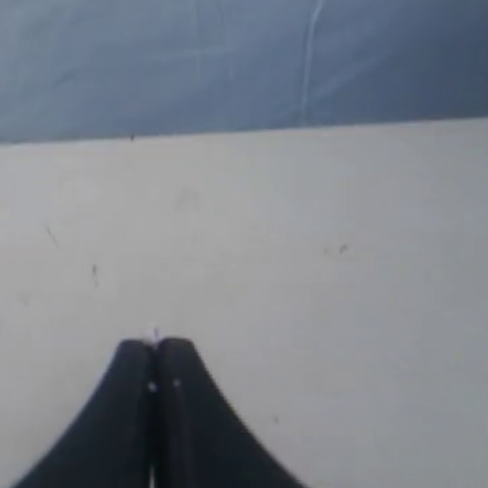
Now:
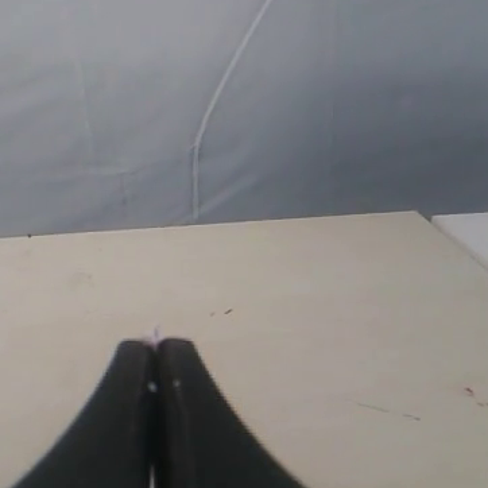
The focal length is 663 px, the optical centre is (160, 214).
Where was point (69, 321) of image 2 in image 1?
[176, 251]
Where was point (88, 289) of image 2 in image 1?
[194, 211]
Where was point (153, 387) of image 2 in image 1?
on the gripper
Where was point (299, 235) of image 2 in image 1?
[427, 146]
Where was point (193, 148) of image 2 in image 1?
[309, 27]
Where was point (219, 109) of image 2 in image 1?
out of view
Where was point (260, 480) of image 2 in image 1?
on the gripper
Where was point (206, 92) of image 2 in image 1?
out of view
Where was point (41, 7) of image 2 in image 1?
out of view
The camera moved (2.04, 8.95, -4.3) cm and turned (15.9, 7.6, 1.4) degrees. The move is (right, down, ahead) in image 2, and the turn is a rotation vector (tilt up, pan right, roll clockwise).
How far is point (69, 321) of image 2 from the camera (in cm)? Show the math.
Same point in image 1: (176, 251)
Lens distortion: small
Without the rotation = (176, 251) rotated by (-15.9, -7.6, -1.4) degrees = (89, 445)
Parallax in y = 445 - 321 = 124 px
Pixels from centre = 445 - 214 = 231 px
Depth = (focal length × move down - pixels from centre × move ahead) / parallax = (663 × 8.95 - 231 × (-4.3)) / 124 = (5933.85 - (-993.3)) / 124 = 6927.15 / 124 = 55.9 cm
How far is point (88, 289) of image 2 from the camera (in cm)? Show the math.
Same point in image 1: (194, 211)
Lens distortion: small
Without the rotation = (194, 211) rotated by (-15.9, -7.6, -1.4) degrees = (107, 400)
Parallax in y = 400 - 289 = 111 px
Pixels from centre = 400 - 214 = 186 px
Depth = (focal length × move down - pixels from centre × move ahead) / parallax = (663 × 8.95 - 186 × (-4.3)) / 111 = (5933.85 - (-799.8)) / 111 = 6733.65 / 111 = 60.7 cm
